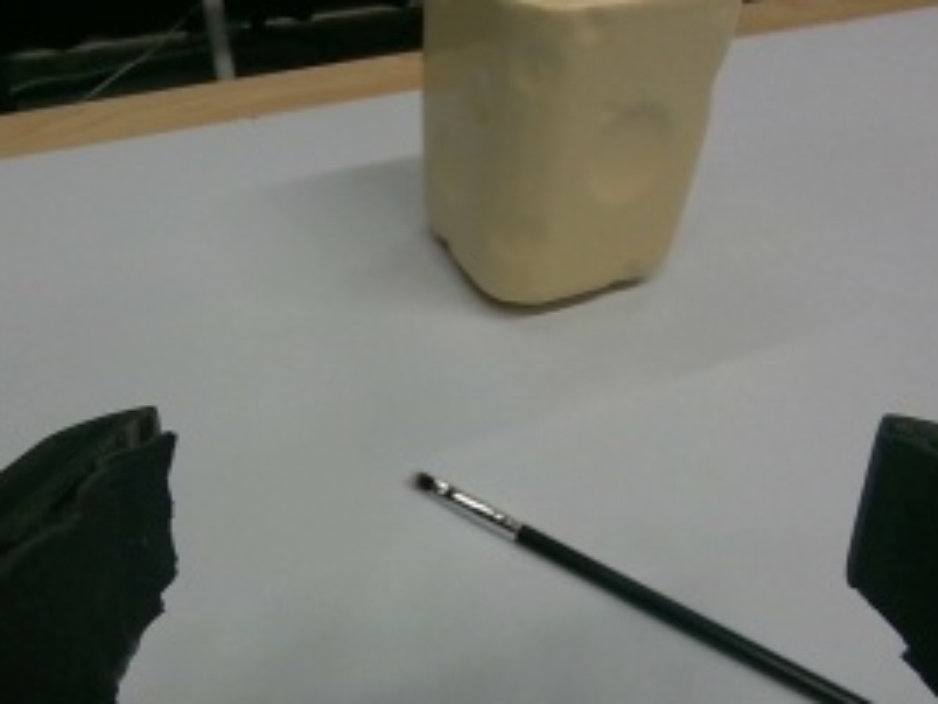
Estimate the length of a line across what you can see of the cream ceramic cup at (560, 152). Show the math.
True span ≈ 9.8 cm
Edge pixels: (425, 152), (698, 152)
Span in the image = 698 - 425 = 273 px
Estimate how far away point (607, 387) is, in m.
0.264
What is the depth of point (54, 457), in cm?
7.8
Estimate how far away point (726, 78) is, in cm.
43.9
